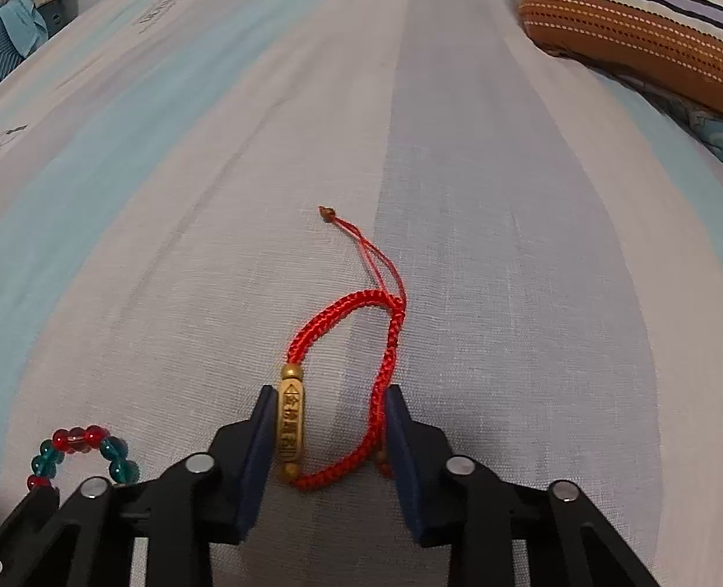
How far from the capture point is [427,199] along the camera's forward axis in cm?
17.9

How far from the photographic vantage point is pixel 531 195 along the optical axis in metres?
0.188

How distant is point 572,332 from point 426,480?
105 mm

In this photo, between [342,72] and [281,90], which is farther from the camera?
[342,72]

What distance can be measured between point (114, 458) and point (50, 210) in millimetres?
193

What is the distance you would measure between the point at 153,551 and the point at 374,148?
0.705 feet

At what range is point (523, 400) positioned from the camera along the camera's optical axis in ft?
0.397

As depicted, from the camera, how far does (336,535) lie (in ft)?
0.308

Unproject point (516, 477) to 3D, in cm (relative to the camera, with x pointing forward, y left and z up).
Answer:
(10.5, -5.5, -6.3)

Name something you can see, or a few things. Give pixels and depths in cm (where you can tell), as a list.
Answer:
- gold charm (291, 429): 11.0 cm
- red braided cord bracelet (360, 304)

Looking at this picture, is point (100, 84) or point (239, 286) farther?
point (100, 84)

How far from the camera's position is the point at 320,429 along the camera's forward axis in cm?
11.2

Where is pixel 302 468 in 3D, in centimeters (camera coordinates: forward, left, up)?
(10.5, 1.8, -5.6)

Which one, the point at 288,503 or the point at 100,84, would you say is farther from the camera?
the point at 100,84

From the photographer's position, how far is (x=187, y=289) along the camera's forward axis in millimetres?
141

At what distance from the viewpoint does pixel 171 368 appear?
0.121 m

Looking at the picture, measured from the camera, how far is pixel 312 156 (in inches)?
7.76

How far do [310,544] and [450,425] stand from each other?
62 mm
